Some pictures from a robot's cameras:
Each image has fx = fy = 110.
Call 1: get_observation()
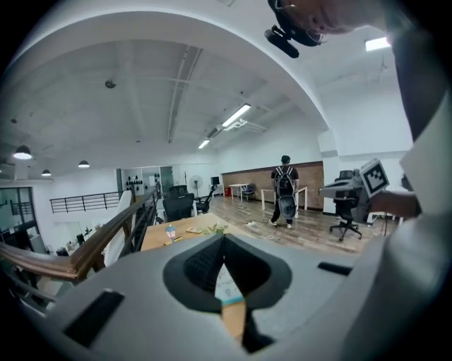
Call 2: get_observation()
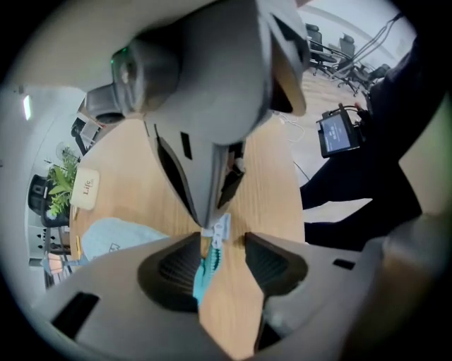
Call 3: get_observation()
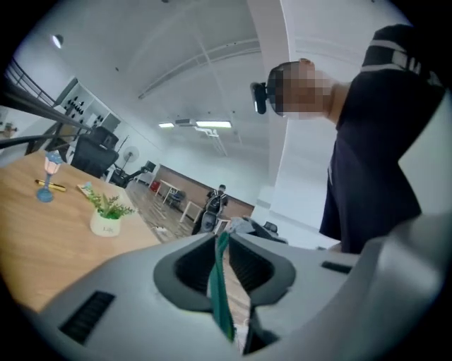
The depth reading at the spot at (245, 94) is 2.00 m.
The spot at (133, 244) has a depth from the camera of 0.32 m.
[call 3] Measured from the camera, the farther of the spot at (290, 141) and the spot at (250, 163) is the spot at (250, 163).
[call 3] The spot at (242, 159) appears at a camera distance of 3.86 m.
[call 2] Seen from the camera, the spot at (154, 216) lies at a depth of 0.15 m.
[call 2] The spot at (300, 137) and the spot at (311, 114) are 0.53 m apart.
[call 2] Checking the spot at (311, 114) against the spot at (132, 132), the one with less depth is the spot at (132, 132).
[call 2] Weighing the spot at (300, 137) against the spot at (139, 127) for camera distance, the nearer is the spot at (139, 127).
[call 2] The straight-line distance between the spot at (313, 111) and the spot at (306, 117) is 0.23 m.
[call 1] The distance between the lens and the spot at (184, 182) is 5.59 m.
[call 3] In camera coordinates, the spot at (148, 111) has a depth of 3.88 m.
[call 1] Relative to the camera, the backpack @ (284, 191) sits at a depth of 2.00 m.
